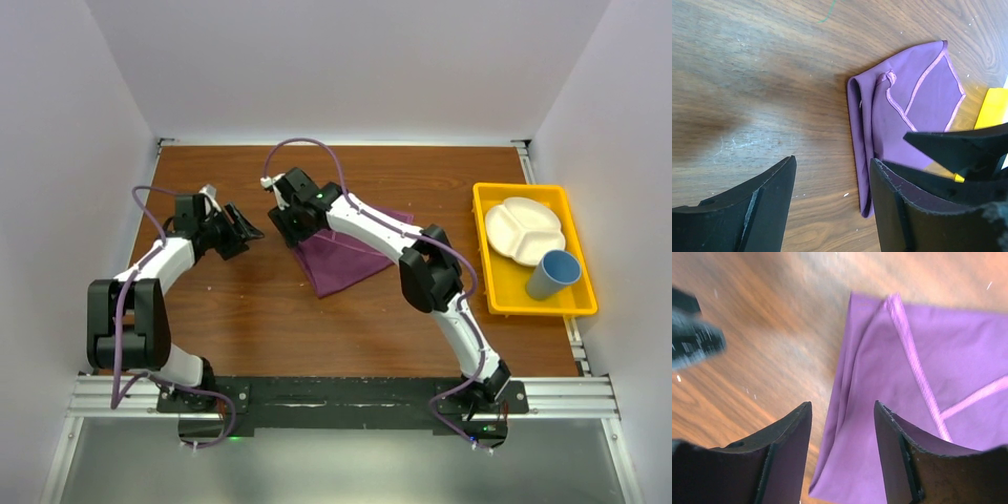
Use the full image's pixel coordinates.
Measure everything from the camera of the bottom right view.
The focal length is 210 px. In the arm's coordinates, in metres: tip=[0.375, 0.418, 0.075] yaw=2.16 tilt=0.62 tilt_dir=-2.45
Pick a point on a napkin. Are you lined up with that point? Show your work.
Napkin: pixel (944, 383)
Where the gripper would land if it went straight down: (847, 384)
Error right in the image ≈ 0.093 m
Error up in the image ≈ 0.003 m
Image right, in the arm's axes = (cos(yaw), sin(yaw)) = (cos(2.16), sin(2.16)) = (-0.556, 0.831)
Image up, in the arm's axes = (-sin(yaw), cos(yaw)) = (-0.831, -0.556)
Move = error right × image right + error up × image up = 0.093 × (-0.556, 0.831) + 0.003 × (-0.831, -0.556) = (-0.054, 0.076) m
Goal = tip + move = (0.375, 0.418) + (-0.054, 0.076) = (0.321, 0.494) m
Length of the move = √((-0.054)² + 0.076²) = 0.093 m
Lined up (within 0.02 m)? 0.093 ≥ 0.02, so no
